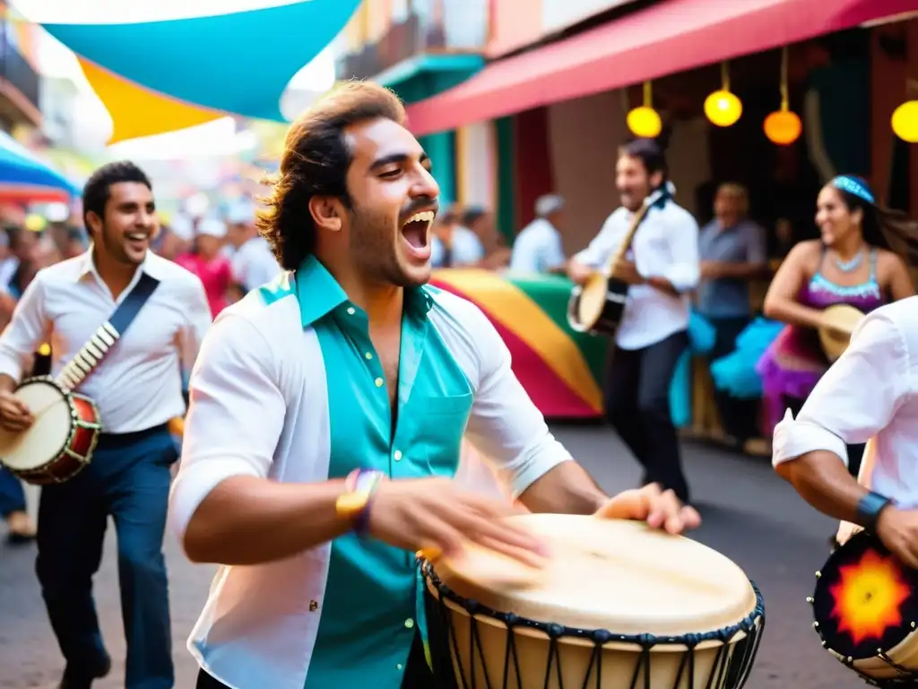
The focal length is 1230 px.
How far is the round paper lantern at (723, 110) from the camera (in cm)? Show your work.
Endpoints: (722, 88), (722, 127)
Real size ≈ 29.8 cm
Size in pixels = 127 − 88 = 39 px
Depth = focal length × real size / size in pixels = 1230 × 29.8 / 39 = 939.8 cm
